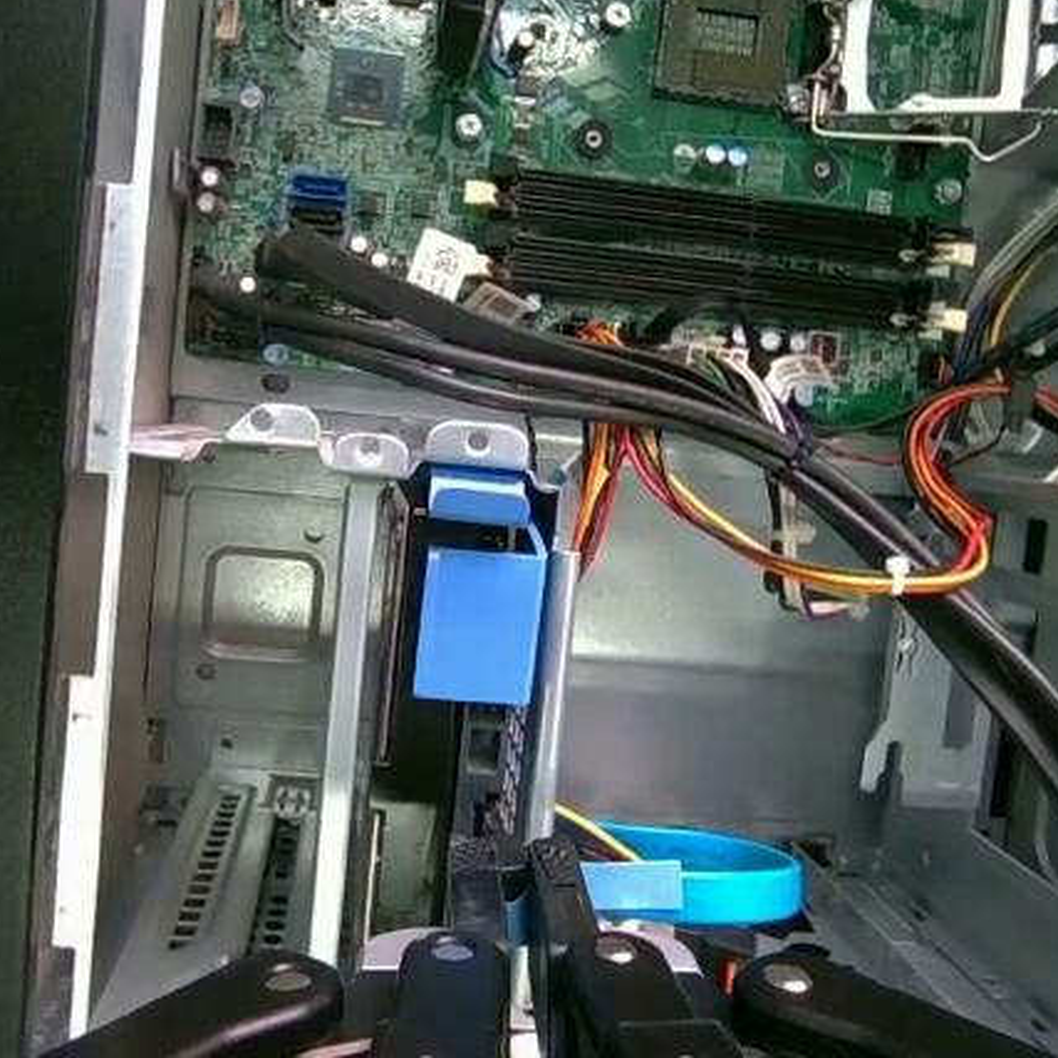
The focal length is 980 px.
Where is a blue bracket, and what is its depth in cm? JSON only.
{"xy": [481, 625], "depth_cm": 16.9}
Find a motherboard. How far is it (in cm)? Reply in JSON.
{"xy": [524, 85], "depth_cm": 30.1}
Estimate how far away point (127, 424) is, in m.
0.154
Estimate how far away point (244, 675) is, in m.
0.320
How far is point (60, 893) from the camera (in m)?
0.156
